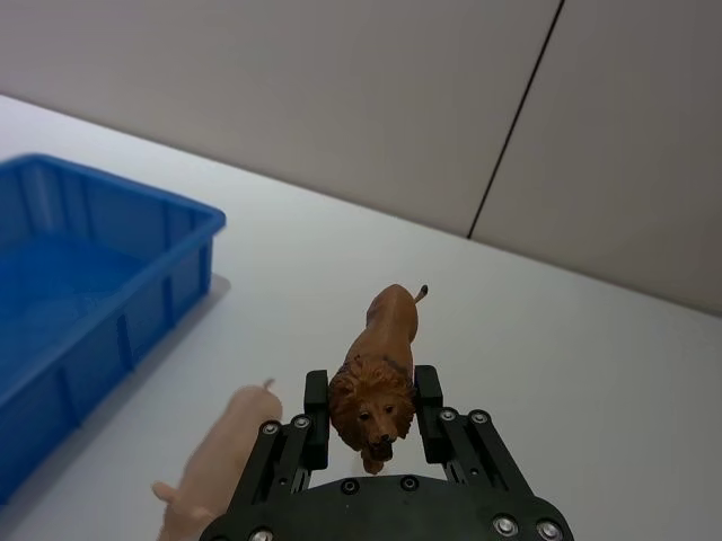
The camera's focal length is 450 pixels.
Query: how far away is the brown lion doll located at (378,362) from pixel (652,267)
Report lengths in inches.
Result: 20.1 in
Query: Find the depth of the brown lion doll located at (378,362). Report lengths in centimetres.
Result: 15.8 cm
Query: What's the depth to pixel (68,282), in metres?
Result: 0.344 m
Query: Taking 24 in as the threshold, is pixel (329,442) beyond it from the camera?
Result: No
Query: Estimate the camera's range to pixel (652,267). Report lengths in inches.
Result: 20.9 in
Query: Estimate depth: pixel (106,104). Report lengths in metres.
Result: 0.597 m
